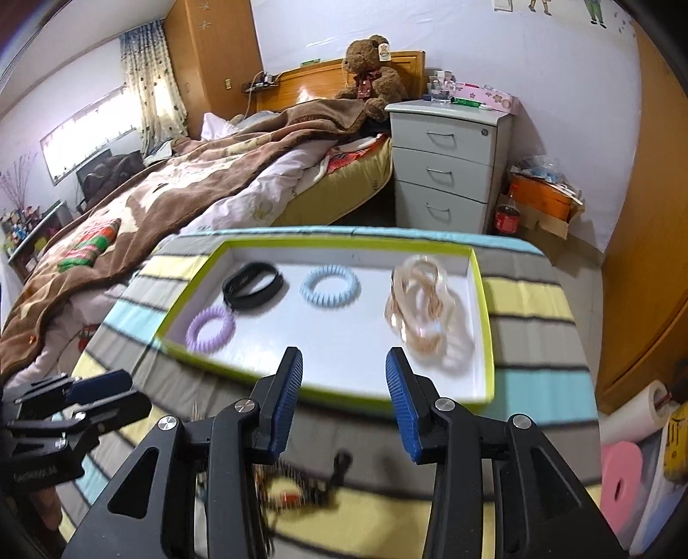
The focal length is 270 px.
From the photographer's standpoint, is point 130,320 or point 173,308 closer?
point 173,308

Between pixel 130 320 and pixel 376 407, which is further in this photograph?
pixel 130 320

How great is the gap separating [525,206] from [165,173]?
181.9 cm

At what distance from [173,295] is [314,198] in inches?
23.44

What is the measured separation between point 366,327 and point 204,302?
180 millimetres

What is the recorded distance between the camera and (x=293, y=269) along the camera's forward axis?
28.8 cm

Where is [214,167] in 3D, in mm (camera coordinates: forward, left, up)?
(946, 543, 514)

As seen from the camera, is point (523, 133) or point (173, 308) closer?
point (173, 308)

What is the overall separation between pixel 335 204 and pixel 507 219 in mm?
649

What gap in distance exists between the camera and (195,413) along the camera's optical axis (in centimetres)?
17.9

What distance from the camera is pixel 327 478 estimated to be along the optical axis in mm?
140

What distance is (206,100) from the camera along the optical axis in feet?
4.791

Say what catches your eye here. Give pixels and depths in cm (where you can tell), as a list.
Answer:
- dark hair clip (301,482): 13.9 cm
- black bracelet (253,285)
- shallow green-rimmed tray (483,327): 17.5 cm
- purple coil ring (210,329)
- bed (194,185): 78.6 cm
- light blue coil ring (330,286)

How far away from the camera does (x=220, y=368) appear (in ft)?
0.609

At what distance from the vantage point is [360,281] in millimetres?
262

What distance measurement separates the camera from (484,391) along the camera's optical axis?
0.144 m

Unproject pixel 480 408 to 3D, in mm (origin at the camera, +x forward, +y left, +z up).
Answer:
(140, -88, -76)

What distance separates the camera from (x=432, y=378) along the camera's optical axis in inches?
7.12
